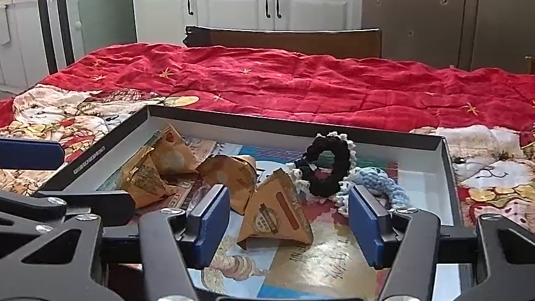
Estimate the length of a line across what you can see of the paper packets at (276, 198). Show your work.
Actual size ~ 5.0 cm
Edges: (275, 239), (278, 170)
Size in the image = sqrt((278 - 275)**2 + (239 - 170)**2) = 69 px
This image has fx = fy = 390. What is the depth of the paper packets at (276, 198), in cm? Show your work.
Distance from the camera = focal length * actual size / size in the image = 390 * 5.0 / 69 = 28.3 cm
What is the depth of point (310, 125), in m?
0.38
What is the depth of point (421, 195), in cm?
32.2
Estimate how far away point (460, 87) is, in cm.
54.4
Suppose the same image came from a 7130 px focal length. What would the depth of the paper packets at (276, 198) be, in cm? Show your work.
Distance from the camera = focal length * actual size / size in the image = 7130 * 5.0 / 69 = 516.7 cm
